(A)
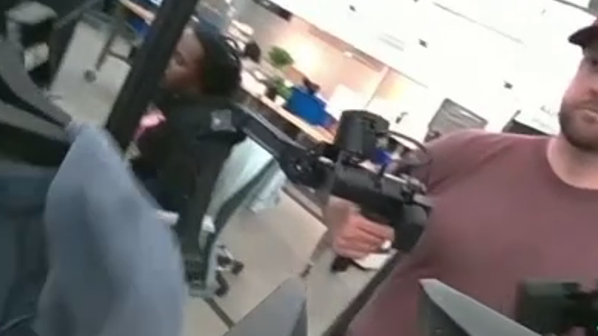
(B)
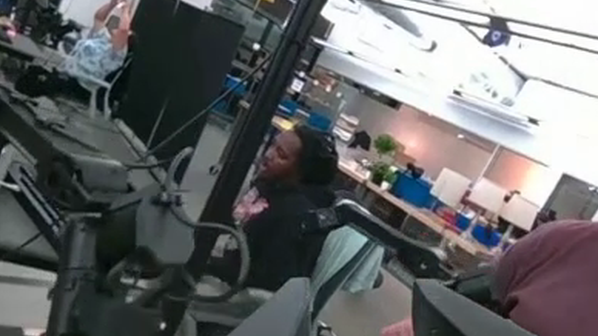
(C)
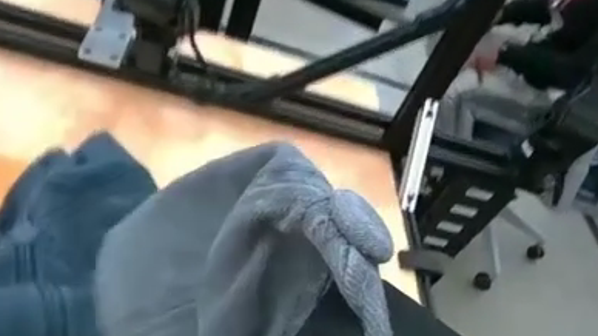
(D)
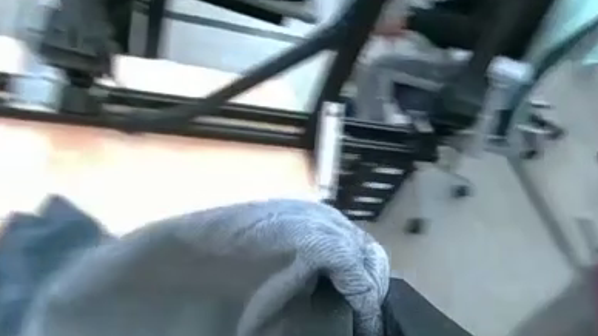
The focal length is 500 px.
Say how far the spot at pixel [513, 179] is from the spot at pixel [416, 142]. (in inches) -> 76.6
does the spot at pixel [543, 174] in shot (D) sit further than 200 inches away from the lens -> No.
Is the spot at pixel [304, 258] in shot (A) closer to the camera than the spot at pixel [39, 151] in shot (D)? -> No.
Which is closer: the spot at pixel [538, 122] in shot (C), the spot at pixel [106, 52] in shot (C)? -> spot at pixel [106, 52] in shot (C)
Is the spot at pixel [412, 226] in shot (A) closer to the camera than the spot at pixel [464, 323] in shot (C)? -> Yes.
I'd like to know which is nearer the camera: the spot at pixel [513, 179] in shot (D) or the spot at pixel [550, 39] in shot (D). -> spot at pixel [550, 39] in shot (D)
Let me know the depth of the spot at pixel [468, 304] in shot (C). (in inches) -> 71.4
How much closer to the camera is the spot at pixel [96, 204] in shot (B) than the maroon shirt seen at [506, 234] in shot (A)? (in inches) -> 11.4
